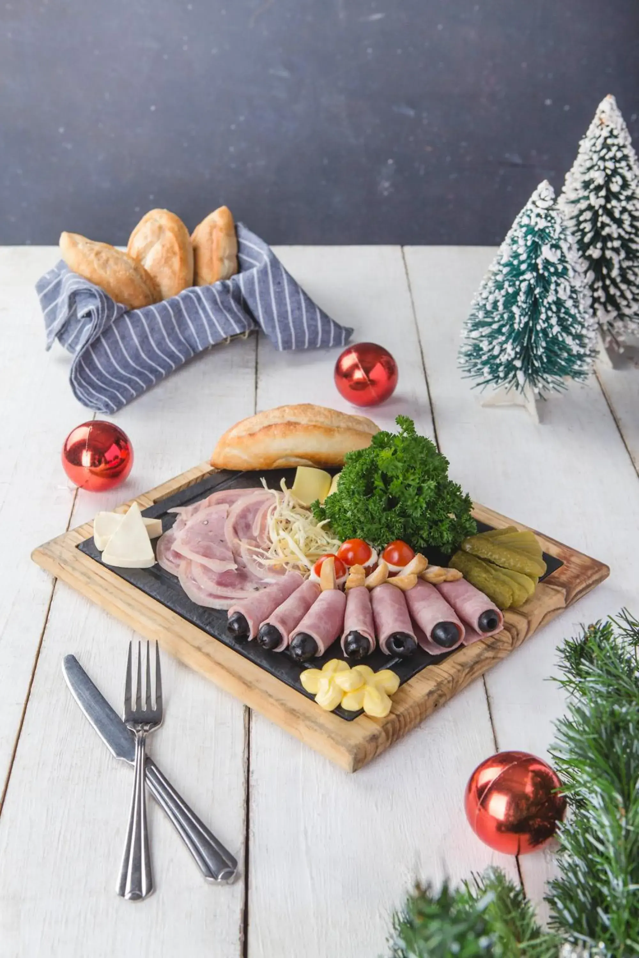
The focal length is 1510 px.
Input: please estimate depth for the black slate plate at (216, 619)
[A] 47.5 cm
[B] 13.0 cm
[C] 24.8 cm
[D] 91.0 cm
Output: [D]
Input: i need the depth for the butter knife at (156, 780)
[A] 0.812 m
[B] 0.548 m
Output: [A]
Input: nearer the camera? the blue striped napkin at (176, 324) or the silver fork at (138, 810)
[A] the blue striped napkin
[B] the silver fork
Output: [B]
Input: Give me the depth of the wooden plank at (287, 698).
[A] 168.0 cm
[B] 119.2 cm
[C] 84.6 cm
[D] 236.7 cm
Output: [C]
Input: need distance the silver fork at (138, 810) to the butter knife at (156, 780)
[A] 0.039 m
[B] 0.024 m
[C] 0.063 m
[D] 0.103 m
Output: [B]
